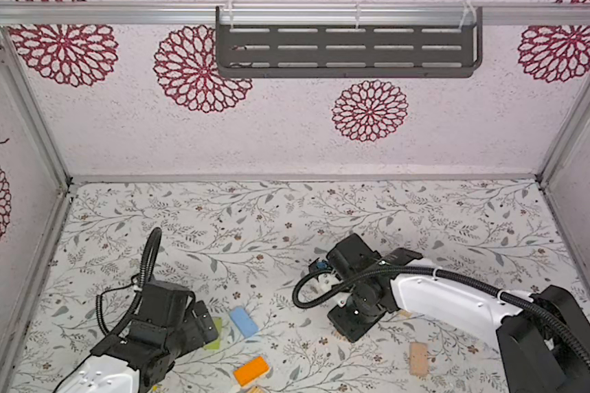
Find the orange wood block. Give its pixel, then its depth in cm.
(245, 374), 92.2 cm
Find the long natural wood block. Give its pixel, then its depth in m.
(418, 350), 0.948 m
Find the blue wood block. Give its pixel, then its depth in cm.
(246, 323), 98.3 cm
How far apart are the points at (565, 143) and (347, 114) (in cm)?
51.3
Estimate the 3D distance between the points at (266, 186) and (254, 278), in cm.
26.8
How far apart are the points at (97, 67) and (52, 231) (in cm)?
39.9
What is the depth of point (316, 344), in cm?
96.6
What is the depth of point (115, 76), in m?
1.067
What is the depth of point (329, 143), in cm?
122.5
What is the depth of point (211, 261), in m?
1.084
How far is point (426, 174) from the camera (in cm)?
127.6
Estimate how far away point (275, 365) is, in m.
0.940
